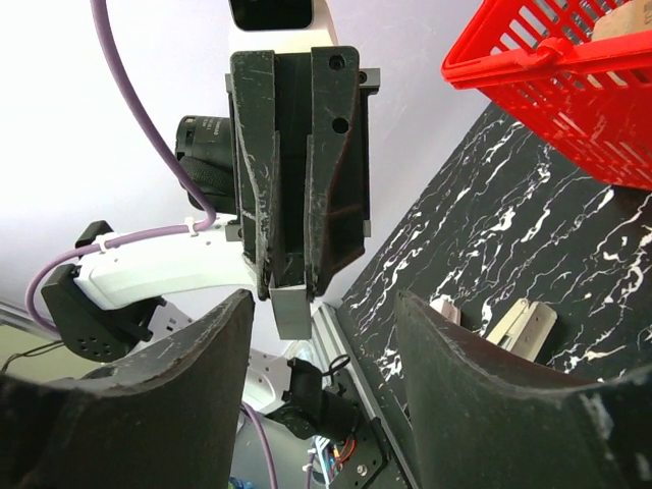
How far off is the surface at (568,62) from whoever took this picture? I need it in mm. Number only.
261
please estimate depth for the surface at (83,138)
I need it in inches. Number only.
25.9
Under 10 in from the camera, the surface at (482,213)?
nope
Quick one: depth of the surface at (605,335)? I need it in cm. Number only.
38.1
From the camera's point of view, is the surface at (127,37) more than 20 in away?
yep
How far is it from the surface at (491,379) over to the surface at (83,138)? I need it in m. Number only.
0.763
